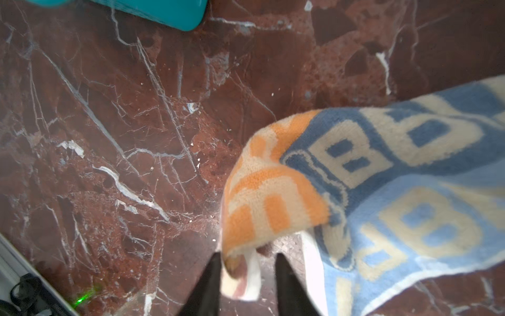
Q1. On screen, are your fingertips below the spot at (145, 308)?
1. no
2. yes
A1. 1. no

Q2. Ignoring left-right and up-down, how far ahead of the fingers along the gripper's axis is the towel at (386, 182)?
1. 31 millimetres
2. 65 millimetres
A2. 1. 31 millimetres

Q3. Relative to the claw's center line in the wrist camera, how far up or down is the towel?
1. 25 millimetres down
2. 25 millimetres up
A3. 2. 25 millimetres up

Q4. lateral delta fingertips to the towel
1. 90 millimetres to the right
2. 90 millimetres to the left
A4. 1. 90 millimetres to the right

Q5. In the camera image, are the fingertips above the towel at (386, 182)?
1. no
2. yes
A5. 1. no

